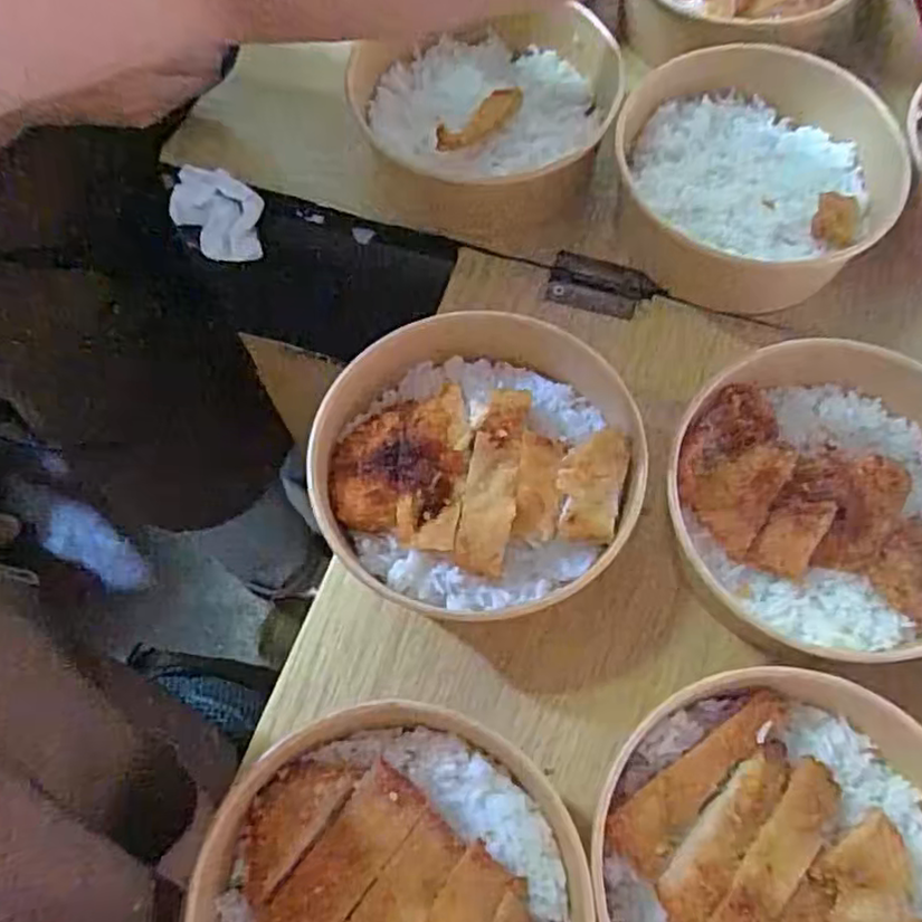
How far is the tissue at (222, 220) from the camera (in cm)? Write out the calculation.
Endpoints: (216, 169), (216, 262)
True size ≈ 5.5 cm
Size in the image = 262 − 169 = 93 px
Focal length ≈ 710 px
Distance from the camera = focal length × true size / size in the image = 710 × 5.5 / 93 = 42.0 cm
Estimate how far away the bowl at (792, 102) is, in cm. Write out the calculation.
Endpoints: (619, 172), (913, 172)
True size ≈ 15.7 cm
Size in the image = 913 − 619 = 294 px
Distance from the camera = focal length × true size / size in the image = 710 × 15.7 / 294 = 37.9 cm
